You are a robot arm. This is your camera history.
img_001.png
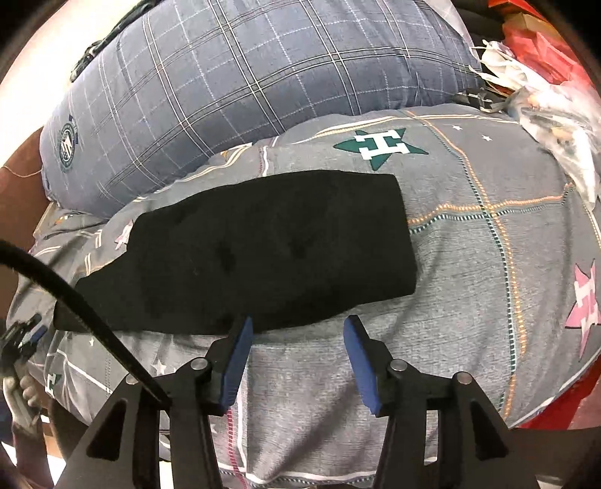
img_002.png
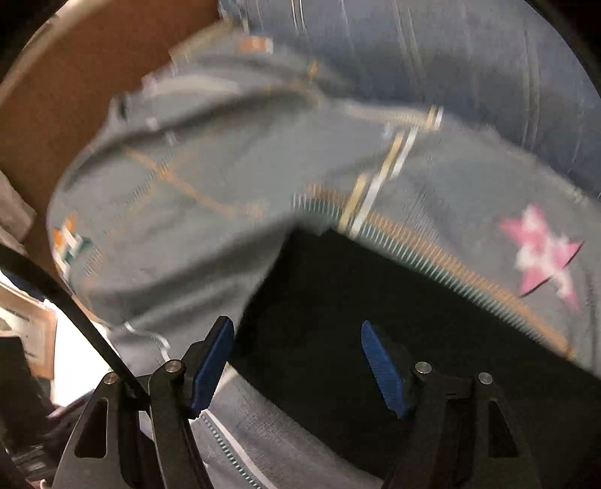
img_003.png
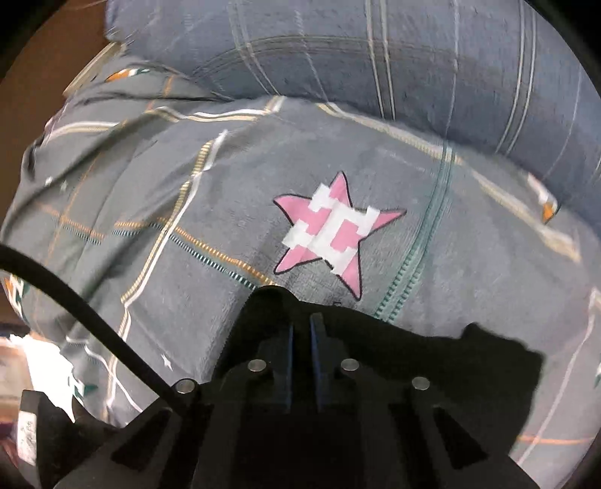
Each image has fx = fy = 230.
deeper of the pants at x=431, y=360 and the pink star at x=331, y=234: the pink star
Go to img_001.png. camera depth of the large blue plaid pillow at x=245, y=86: 33.3 cm
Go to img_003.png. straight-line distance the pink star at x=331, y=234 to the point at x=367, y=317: 6.3 cm
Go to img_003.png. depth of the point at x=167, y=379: 15.1 cm
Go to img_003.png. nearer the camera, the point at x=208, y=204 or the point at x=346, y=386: the point at x=346, y=386
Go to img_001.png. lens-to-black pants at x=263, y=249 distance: 16.9 cm
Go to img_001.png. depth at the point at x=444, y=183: 18.4 cm
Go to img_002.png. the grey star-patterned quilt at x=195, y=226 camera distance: 21.4 cm
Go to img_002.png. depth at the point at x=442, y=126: 19.0 cm
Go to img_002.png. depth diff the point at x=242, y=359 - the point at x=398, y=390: 8.6 cm
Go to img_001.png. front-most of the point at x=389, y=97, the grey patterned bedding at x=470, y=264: the grey patterned bedding at x=470, y=264
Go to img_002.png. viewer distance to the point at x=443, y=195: 15.4 cm
